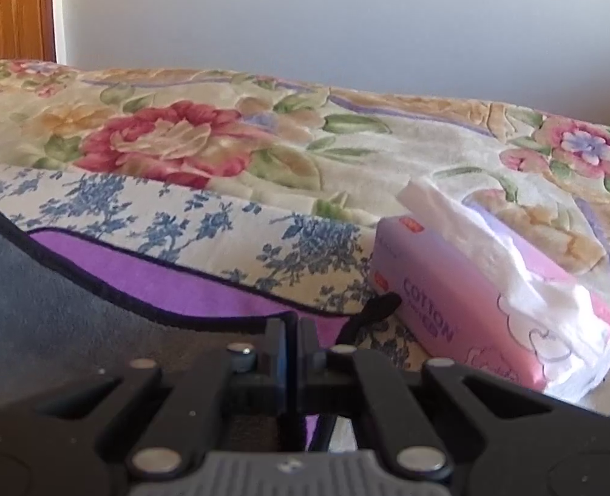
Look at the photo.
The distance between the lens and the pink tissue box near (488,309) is 8.2 inches.
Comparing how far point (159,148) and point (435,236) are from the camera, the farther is point (159,148).
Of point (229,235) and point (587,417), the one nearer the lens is point (587,417).
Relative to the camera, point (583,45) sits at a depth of 44.8 inches.
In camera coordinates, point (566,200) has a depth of 19.6 inches.
